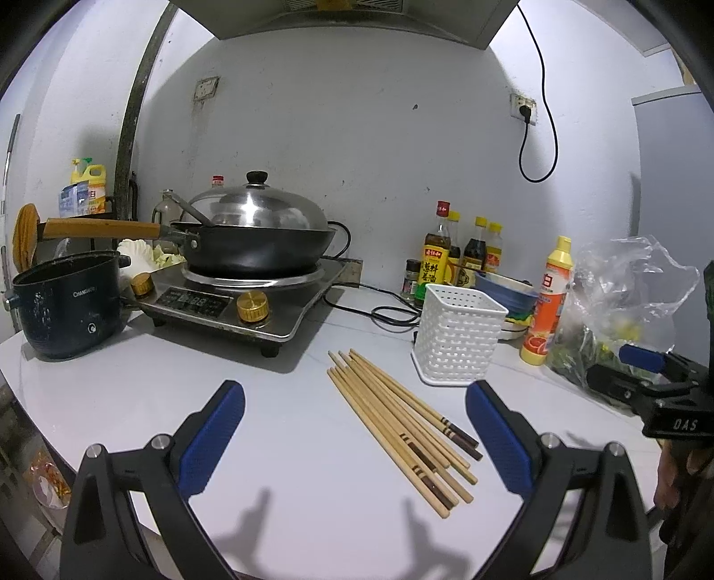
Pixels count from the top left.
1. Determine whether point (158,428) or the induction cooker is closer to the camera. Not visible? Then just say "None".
point (158,428)
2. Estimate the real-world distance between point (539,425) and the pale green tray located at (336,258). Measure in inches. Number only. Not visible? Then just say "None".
None
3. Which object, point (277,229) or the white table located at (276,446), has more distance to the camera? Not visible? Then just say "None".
point (277,229)
